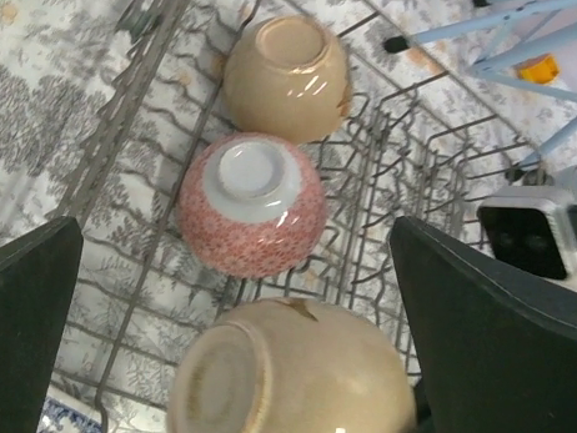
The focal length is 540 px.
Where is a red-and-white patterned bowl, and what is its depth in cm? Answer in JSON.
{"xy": [250, 195], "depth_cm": 36.4}
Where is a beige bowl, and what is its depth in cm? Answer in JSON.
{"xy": [290, 376], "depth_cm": 20.7}
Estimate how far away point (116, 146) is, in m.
0.399
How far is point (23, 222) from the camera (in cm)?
36.1
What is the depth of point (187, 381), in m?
0.234
